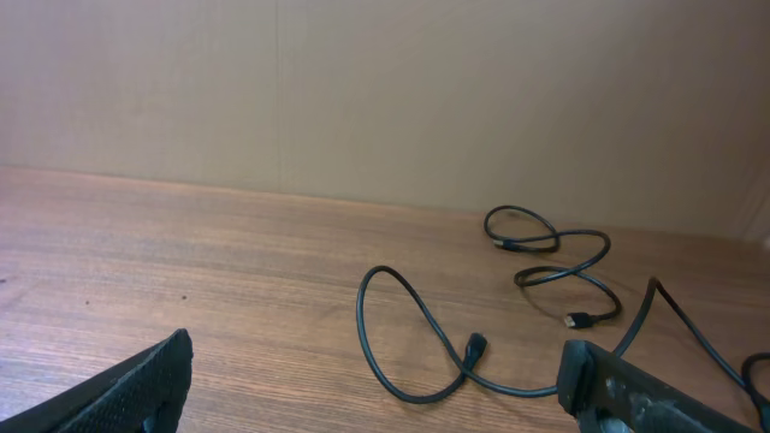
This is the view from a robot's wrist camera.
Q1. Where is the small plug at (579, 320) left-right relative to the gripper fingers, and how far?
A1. 198 mm right

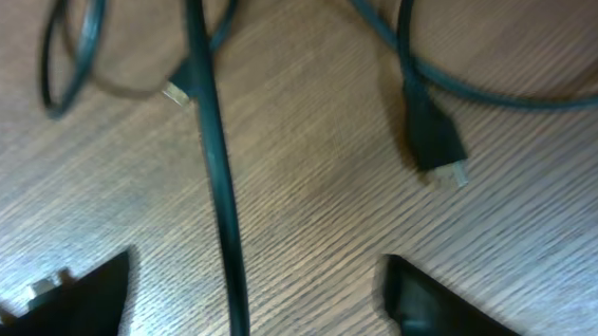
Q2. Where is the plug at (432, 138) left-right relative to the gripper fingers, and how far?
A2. 76 mm right

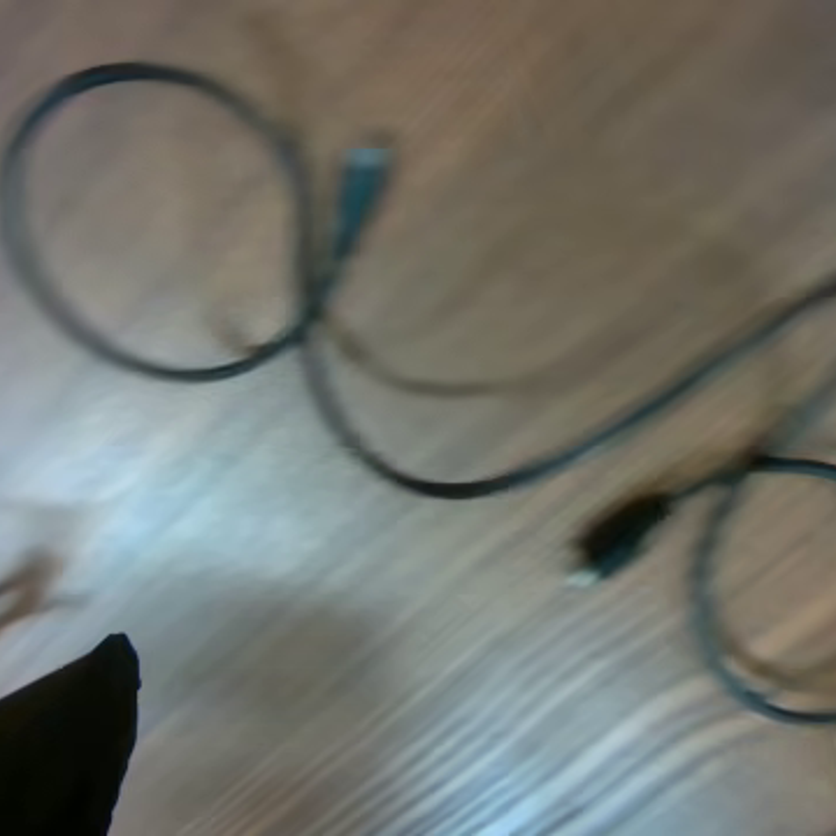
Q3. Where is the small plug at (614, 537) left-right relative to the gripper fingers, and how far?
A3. 46 mm right

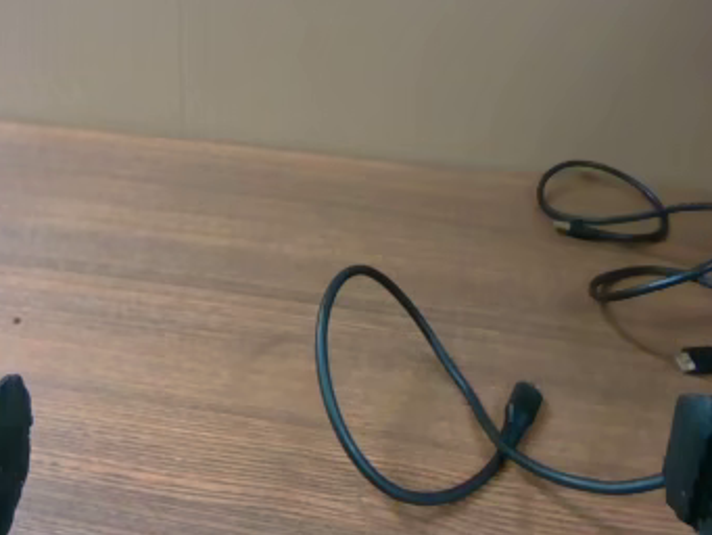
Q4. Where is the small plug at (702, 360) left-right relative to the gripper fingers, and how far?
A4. 198 mm right

